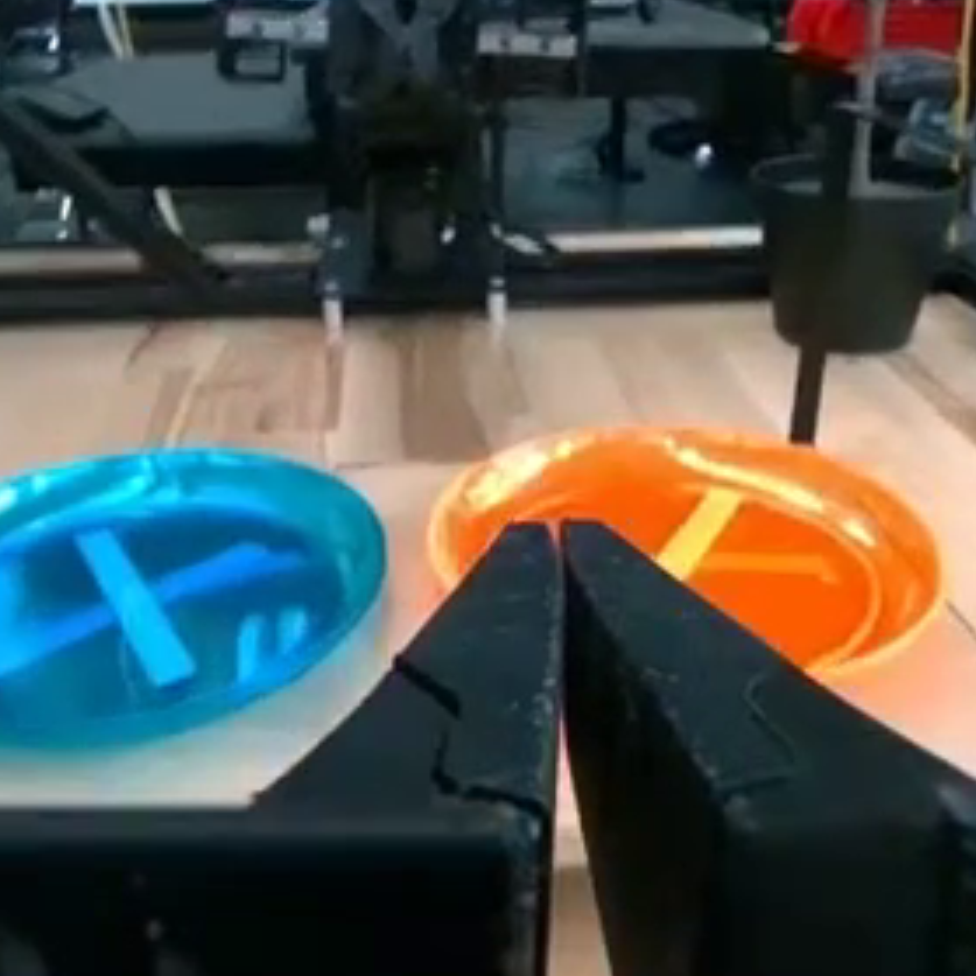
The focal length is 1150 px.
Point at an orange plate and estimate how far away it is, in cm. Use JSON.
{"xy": [760, 522], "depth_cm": 38.6}
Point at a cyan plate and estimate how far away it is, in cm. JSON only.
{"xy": [131, 585], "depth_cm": 35.8}
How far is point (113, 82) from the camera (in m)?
1.169
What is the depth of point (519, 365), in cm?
66.3
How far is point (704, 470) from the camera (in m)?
0.415
